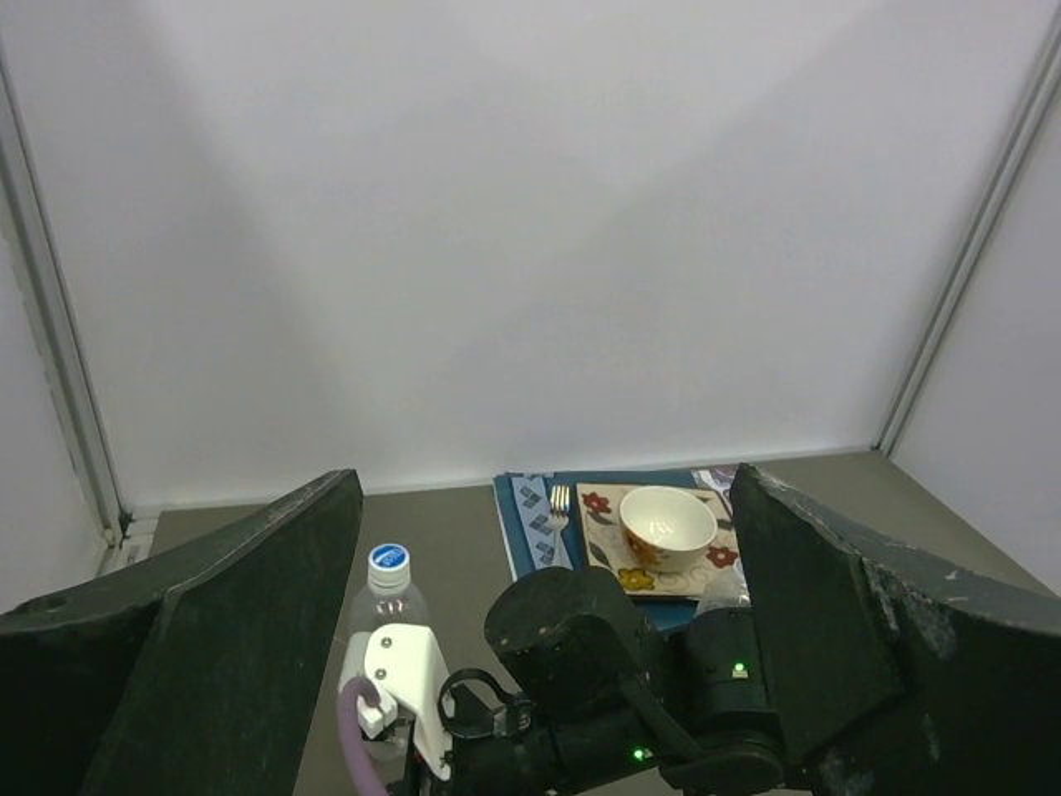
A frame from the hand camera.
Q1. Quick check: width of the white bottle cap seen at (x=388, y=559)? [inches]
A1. 1.2 inches

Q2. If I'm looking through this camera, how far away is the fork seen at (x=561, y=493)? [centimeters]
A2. 88.2 centimeters

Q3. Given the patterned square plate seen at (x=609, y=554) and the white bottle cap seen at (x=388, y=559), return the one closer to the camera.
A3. The white bottle cap

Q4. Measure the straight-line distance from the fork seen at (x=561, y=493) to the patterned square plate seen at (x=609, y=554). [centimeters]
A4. 12.2 centimeters

